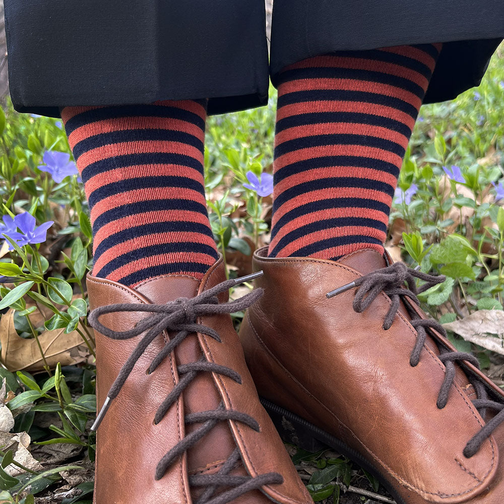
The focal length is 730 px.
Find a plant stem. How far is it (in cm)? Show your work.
Pixel: (39, 345)
Edges: (27, 315), (50, 376)
Size in pixels = √((50 − 27)² + (376 − 315)²) = 65 px
Physical size ≈ 4.9 cm
Depth = focal length × physical size ÷ size in pixels = 730 × 4.9 ÷ 65 = 55.0 cm
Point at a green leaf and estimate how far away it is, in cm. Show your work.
Pixel: (47, 474)
Edges: (17, 490), (79, 465)
Size in pixels = √((79 − 17)² + (490 − 465)²) = 67 px
Physical size ≈ 4.2 cm
Depth = focal length × physical size ÷ size in pixels = 730 × 4.2 ÷ 67 = 45.8 cm
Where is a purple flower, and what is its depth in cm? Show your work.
Pixel: (30, 229)
Edges: (14, 221), (45, 236)
Size in pixels = √((45 − 14)² + (236 − 221)²) = 34 px
Physical size ≈ 2.5 cm
Depth = focal length × physical size ÷ size in pixels = 730 × 2.5 ÷ 34 = 53.7 cm
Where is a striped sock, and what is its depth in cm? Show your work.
Pixel: (342, 146)
Edges: (302, 255), (383, 48)
Size in pixels = √((383 − 302)² + (255 − 48)²) = 222 px
Physical size ≈ 15.7 cm
Depth = focal length × physical size ÷ size in pixels = 730 × 15.7 ÷ 222 = 51.6 cm
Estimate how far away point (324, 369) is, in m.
0.48
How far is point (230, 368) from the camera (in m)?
0.45
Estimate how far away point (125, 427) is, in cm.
43.3
